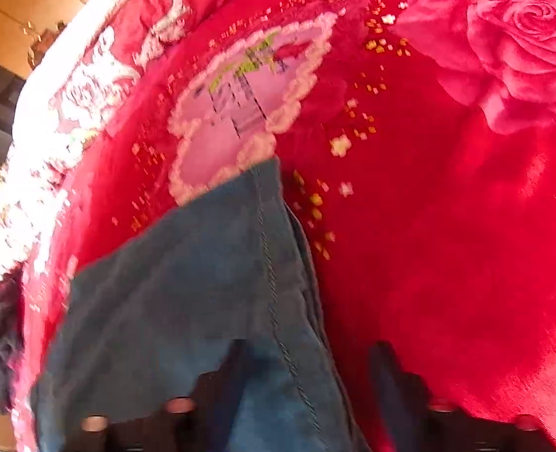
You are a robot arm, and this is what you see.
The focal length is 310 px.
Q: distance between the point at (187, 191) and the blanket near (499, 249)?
22.5cm
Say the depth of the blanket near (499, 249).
10.1cm
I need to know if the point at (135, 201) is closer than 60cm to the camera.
yes
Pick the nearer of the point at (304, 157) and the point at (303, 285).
the point at (303, 285)
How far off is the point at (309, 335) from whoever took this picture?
12.1cm
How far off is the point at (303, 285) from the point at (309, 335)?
2.4cm
